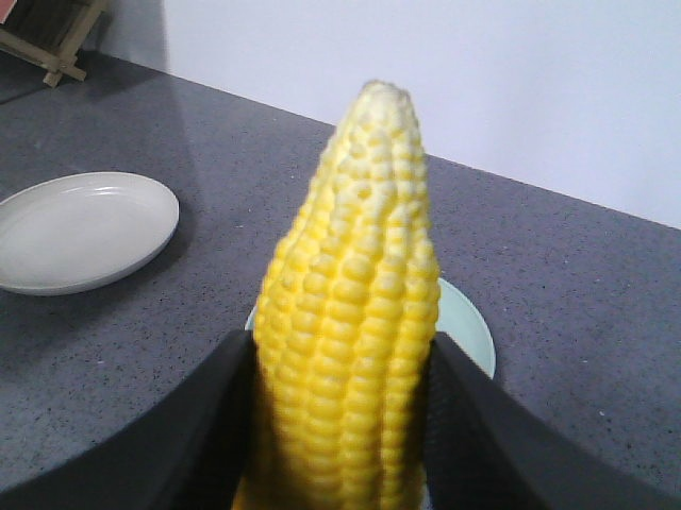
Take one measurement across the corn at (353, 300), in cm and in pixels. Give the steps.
Actual size ≈ 3.7 cm
Edges: (261, 290), (437, 309)
Size in pixels = √((437 - 261)² + (309 - 290)²) = 177 px
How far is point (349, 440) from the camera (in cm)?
9.9
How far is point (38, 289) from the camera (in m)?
0.481
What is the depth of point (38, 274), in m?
0.524
